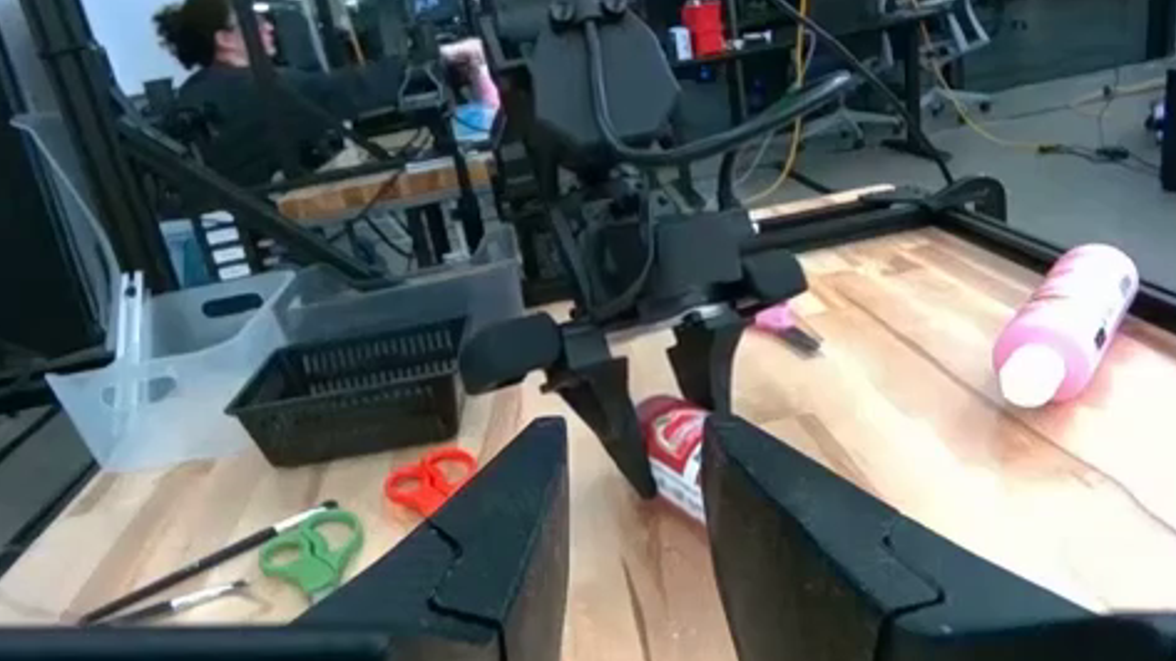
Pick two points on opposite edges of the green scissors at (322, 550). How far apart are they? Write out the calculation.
Physical span: about 4.9 cm
Edges: (279, 578), (361, 527)
Apparent span = sqrt((361 - 279)^2 + (578 - 527)^2) = 97 px
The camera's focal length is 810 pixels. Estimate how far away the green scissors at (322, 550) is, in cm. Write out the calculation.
Distance from the camera = focal length * physical span / apparent span = 810 * 4.9 / 97 = 40.9 cm
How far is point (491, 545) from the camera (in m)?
0.069
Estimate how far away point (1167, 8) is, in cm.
469.5
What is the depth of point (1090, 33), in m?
4.715
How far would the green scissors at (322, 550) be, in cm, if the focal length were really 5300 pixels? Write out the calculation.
Distance from the camera = focal length * physical span / apparent span = 5300 * 4.9 / 97 = 267.7 cm
